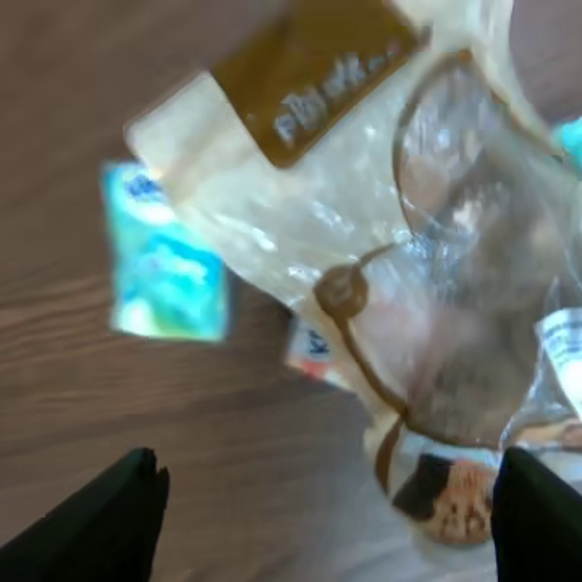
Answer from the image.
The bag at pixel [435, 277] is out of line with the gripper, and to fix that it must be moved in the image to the left.
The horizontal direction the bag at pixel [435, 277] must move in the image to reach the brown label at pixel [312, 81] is left.
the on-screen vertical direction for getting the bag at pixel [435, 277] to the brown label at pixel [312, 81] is up
